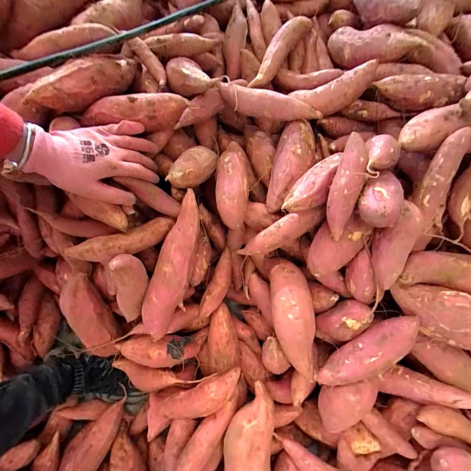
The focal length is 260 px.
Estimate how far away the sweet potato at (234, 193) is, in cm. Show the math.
Endpoints: (232, 149), (232, 229)
Real size ≈ 12.8 cm
Size in the image = 229 - 149 = 80 px
Depth = focal length · real size / size in the image = 260 · 12.8 / 80 = 41.6 cm
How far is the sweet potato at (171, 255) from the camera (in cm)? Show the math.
Endpoints: (194, 192), (145, 333)
Real size ≈ 23.6 cm
Size in the image = √((194 - 145)² + (333 - 192)²) = 149 px
Depth = focal length · real size / size in the image = 260 · 23.6 / 149 = 41.2 cm
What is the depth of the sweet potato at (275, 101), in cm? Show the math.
Endpoints: (221, 95), (322, 116)
Real size ≈ 16.8 cm
Size in the image = √((322 - 221)² + (116 - 95)²) = 103 px
Depth = focal length · real size / size in the image = 260 · 16.8 / 103 = 42.4 cm
